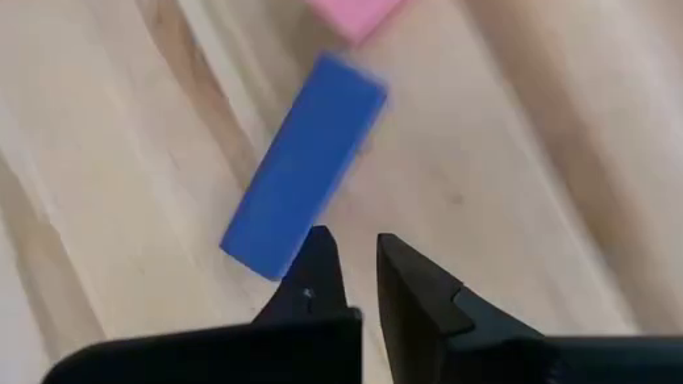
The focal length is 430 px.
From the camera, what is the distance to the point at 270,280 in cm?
16.1

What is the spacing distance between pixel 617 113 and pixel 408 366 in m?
0.105

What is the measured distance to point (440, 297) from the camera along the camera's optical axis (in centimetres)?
7.6

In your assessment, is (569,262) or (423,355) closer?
(423,355)

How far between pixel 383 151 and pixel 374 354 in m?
0.072

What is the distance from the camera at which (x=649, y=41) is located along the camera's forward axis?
0.128 meters

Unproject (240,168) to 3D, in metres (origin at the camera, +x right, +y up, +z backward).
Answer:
(-0.038, 0.009, -0.159)

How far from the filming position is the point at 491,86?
0.456 feet

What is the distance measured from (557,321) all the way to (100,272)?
0.568 ft

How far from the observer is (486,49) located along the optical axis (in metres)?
0.138

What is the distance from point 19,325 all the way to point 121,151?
0.092 m

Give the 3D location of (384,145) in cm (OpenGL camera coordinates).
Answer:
(1.5, 1.6, -14.8)

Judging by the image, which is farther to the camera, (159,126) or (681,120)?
(159,126)

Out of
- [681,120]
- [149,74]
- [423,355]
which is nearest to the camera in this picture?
[423,355]

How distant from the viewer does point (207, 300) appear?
6.56 inches

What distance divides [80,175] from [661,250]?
212mm

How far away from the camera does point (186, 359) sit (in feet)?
0.136

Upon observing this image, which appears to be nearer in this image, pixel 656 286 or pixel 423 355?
pixel 423 355

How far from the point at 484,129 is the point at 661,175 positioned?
5.5cm

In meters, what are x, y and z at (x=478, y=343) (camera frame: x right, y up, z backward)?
(0.020, -0.022, -0.062)

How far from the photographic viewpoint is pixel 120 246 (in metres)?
0.173

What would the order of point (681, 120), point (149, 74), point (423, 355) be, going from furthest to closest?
point (149, 74) > point (681, 120) > point (423, 355)

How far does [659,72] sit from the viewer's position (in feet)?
0.422
